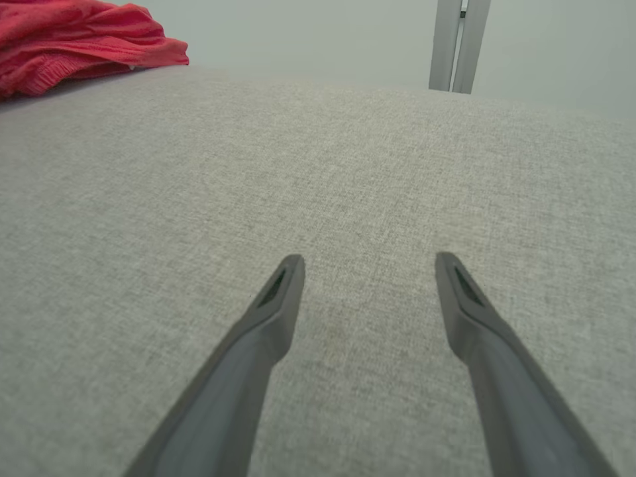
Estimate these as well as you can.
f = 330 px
Between the garment at (32, 46) and the post at (467, 42), the object deeper in the scene is the post.
Measured point to point, the garment at (32, 46) and the post at (467, 42) are 546mm apart.
The direct distance between the surface at (306, 219) and the surface at (83, 395) works out to 100mm.
